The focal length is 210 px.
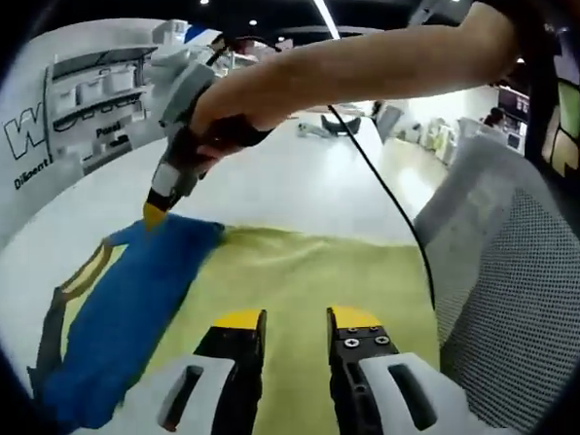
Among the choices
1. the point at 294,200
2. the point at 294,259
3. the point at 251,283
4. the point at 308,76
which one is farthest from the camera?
the point at 294,200

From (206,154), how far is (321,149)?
47.8 centimetres

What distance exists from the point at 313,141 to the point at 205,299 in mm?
632

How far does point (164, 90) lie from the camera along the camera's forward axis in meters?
0.131

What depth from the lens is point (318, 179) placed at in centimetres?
39.6

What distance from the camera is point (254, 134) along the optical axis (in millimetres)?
172

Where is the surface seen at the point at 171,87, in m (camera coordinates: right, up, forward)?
(-0.104, 0.113, 0.131)

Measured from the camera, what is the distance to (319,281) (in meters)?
0.190

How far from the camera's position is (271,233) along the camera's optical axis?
0.825 feet

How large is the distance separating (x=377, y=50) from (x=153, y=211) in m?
0.240

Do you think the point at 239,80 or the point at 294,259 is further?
the point at 294,259

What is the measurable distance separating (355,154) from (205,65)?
50.8cm

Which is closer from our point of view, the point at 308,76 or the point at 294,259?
the point at 308,76

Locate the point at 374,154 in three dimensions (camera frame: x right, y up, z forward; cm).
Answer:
(25.7, 19.4, 57.4)

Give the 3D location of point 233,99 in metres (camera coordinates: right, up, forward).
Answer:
(-0.042, 0.086, 0.129)

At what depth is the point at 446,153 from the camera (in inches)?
108.90

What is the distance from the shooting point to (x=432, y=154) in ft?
10.749

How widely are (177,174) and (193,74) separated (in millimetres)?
91

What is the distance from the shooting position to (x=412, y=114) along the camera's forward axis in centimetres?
344.7

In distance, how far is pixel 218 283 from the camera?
186 mm

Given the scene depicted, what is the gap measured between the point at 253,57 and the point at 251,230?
15.282 feet

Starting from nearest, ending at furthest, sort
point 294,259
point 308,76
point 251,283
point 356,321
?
point 356,321 → point 308,76 → point 251,283 → point 294,259

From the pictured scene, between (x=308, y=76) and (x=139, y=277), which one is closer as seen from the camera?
(x=308, y=76)
